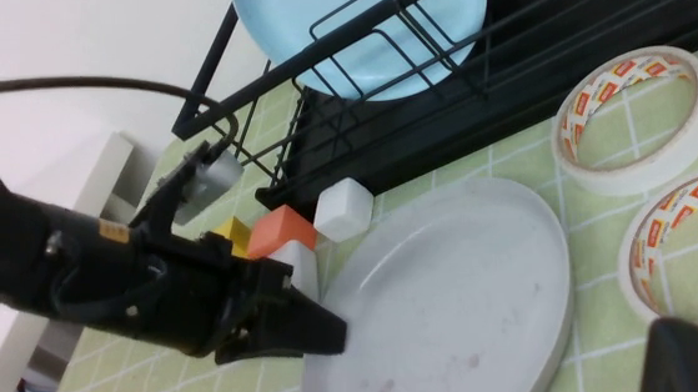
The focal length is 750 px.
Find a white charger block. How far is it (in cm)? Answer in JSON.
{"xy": [345, 204], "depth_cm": 54.4}
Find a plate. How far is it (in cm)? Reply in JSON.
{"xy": [453, 296], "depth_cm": 45.5}
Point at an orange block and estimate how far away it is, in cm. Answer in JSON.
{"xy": [281, 227], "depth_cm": 56.5}
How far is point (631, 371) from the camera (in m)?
0.354
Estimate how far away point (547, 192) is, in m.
0.458
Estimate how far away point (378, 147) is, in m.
0.559
